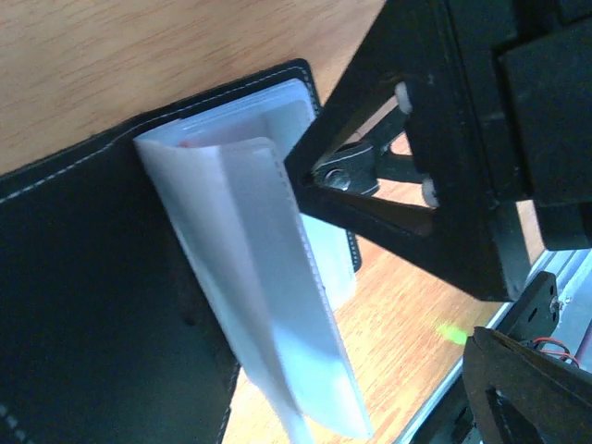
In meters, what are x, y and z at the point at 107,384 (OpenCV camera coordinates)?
(-0.044, 0.039, 0.086)

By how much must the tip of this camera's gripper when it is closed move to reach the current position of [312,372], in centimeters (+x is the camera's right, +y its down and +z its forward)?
(0.5, 1.2, 1.2)

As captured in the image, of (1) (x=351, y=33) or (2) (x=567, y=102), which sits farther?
(1) (x=351, y=33)

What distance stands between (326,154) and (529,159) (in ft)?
0.187

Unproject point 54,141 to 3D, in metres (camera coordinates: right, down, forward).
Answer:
(-0.070, -0.023, 0.106)

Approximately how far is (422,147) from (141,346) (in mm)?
115

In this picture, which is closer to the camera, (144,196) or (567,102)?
(567,102)

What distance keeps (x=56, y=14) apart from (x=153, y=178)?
52 mm

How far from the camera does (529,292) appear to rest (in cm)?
30.6

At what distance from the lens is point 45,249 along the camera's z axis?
0.108 metres

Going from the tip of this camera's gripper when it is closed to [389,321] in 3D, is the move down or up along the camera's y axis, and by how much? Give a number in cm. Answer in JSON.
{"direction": "down", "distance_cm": 2.7}

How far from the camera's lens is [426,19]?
6.3 cm

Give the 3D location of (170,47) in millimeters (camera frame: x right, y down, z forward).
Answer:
(-40, -56, 118)

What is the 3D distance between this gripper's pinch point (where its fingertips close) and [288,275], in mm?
19

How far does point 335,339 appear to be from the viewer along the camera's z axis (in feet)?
0.323

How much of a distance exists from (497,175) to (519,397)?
0.147 feet

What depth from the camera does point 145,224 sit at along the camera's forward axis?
12.4 centimetres

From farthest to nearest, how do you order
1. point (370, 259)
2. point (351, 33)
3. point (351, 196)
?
point (370, 259) > point (351, 33) > point (351, 196)

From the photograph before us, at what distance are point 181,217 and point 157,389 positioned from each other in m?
0.069

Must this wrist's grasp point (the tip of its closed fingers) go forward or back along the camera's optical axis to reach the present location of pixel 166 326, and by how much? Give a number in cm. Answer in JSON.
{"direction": "forward", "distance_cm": 3.9}

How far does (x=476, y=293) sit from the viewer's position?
0.076m

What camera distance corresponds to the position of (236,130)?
12.7 cm

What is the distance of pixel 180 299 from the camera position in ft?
0.445

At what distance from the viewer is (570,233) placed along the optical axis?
0.079m

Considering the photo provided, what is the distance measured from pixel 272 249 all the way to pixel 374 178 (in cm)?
7.8

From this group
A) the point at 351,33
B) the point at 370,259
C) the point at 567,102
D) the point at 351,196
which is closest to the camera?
the point at 567,102
